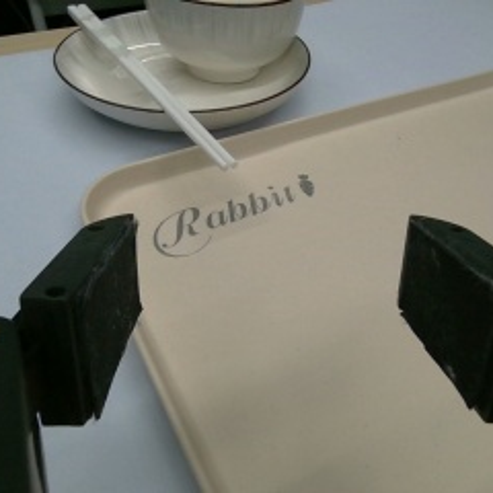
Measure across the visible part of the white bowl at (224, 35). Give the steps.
Real size ≈ 8.9 cm
Edge pixels: (163, 41), (292, 41)
Size in pixels = 292 - 163 = 129 px
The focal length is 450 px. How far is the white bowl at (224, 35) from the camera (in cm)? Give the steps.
Distance = focal length × real size / size in pixels = 450 × 8.9 / 129 = 31.0 cm
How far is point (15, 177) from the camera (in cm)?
25.8
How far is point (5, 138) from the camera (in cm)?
28.6
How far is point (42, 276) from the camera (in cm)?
7.7
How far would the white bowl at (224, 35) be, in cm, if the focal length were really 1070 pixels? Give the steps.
Distance = focal length × real size / size in pixels = 1070 × 8.9 / 129 = 73.8 cm
